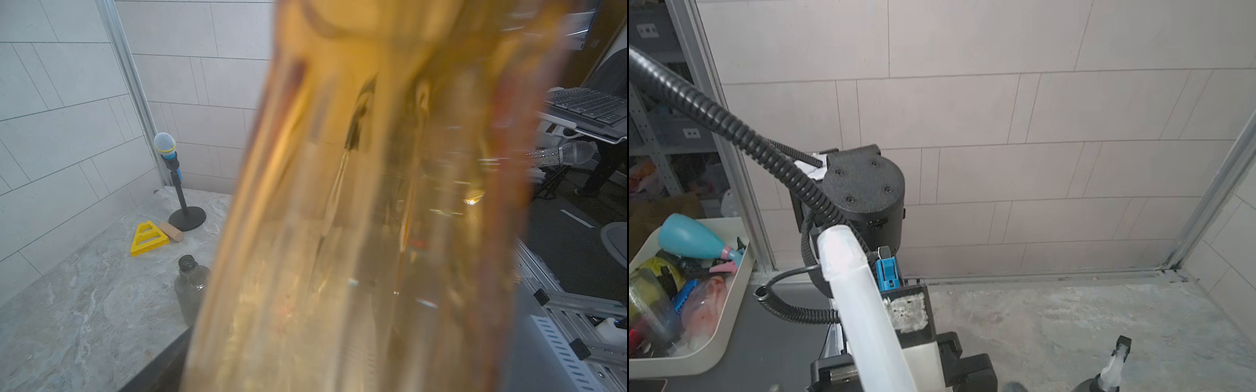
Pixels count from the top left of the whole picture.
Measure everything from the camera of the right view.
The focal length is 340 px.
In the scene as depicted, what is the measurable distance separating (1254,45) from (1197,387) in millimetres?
573

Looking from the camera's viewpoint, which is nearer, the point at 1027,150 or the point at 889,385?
the point at 889,385

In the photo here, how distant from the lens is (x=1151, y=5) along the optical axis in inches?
24.00

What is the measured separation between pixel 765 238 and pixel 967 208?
1.556 feet

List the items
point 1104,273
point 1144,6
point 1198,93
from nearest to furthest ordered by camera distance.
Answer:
point 1144,6 → point 1198,93 → point 1104,273

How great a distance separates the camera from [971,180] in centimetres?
74.9

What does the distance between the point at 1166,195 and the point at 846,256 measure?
0.906 meters

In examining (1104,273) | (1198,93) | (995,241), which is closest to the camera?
(1198,93)

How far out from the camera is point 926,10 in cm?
55.5

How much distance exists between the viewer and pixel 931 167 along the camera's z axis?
71.7cm

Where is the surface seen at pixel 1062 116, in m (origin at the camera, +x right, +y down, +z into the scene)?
(0.224, -0.143, 0.698)

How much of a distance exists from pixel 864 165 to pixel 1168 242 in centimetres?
93.5

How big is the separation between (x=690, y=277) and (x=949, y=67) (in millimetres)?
692

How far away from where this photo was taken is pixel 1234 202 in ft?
2.676

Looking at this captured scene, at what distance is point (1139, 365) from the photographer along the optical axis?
0.706 m

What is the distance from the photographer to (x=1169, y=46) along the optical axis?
65.5cm

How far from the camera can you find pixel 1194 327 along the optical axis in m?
0.789

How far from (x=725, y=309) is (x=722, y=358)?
87mm

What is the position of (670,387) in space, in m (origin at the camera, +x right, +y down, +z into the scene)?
(-0.504, 0.332, 0.547)

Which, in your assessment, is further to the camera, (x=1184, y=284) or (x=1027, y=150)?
(x=1184, y=284)

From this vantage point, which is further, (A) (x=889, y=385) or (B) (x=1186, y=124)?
(B) (x=1186, y=124)

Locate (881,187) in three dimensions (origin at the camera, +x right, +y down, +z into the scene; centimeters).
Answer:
(-4.4, -0.5, 22.7)

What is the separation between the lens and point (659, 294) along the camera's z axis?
1.919 ft
